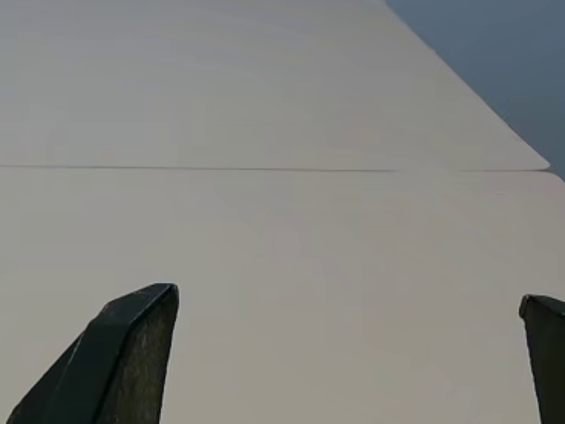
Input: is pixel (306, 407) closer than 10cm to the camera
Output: No
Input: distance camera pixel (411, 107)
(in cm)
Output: 53.5
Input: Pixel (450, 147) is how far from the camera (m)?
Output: 0.470
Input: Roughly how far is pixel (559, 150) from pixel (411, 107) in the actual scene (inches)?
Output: 41.2
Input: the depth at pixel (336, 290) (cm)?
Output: 30.9
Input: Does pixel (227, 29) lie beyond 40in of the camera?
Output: No
